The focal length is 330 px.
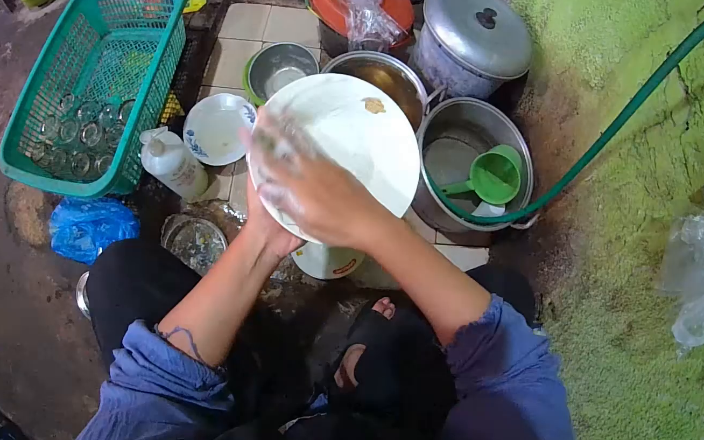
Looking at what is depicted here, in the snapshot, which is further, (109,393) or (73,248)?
(73,248)

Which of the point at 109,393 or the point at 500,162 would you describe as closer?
the point at 109,393

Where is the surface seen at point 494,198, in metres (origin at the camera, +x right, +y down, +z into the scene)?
(0.388, -0.048, 0.841)

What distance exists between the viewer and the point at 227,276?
33.4cm

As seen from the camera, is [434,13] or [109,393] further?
[434,13]

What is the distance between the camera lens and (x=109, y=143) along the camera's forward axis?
60.0 cm

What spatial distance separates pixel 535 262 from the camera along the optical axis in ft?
2.527

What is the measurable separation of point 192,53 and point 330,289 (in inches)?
30.73

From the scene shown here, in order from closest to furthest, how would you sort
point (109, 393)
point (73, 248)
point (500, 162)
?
point (109, 393) → point (73, 248) → point (500, 162)

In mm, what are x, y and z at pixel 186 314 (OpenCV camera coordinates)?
(-170, 106, 312)

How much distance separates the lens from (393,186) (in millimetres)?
404

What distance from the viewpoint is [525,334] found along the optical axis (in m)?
0.311

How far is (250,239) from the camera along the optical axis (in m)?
0.352

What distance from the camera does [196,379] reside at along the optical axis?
28.5cm

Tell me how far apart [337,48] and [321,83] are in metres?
0.637

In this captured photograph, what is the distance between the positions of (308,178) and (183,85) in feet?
2.241

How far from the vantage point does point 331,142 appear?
40.8 cm

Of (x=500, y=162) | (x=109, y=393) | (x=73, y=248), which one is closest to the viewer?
(x=109, y=393)

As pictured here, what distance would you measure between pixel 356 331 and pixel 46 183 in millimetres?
770

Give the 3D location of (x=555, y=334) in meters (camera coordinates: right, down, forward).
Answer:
(0.481, 0.278, 0.638)

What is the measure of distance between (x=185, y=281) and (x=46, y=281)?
68.7cm

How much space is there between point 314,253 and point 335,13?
2.092 feet

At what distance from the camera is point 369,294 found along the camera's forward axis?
0.842m
